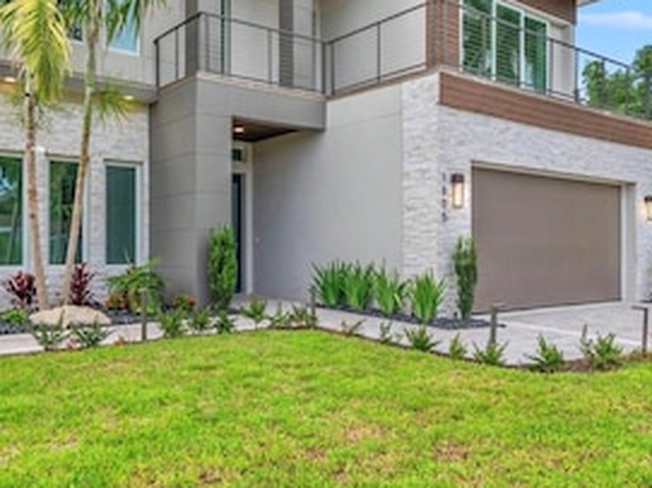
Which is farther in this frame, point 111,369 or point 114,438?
point 111,369

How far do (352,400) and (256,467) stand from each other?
1.66m

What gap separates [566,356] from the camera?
775 cm

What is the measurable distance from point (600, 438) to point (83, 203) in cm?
768

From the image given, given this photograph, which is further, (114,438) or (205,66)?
(205,66)

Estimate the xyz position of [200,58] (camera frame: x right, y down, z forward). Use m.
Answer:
(-2.11, -3.02, 10.96)

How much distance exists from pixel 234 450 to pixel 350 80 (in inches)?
413

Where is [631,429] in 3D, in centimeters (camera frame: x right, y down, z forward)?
(205, 128, 485)

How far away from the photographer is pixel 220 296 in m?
10.4

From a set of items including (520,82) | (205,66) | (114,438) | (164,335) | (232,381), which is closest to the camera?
(114,438)

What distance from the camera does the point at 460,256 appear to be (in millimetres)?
10608

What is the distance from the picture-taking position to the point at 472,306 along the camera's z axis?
438 inches

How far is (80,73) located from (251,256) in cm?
498

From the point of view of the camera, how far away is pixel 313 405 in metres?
5.12

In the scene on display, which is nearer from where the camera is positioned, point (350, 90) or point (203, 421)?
point (203, 421)

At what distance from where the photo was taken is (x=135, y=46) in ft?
37.0

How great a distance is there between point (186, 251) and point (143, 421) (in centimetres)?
618

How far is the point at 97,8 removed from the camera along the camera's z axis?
8689 millimetres

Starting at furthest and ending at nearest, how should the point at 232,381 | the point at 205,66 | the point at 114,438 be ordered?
the point at 205,66 → the point at 232,381 → the point at 114,438

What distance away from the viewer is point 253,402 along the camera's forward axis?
5.11 m

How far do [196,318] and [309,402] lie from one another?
3.39 m

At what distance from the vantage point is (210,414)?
474 centimetres

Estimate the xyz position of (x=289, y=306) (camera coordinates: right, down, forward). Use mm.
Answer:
(-698, 1116, 11802)
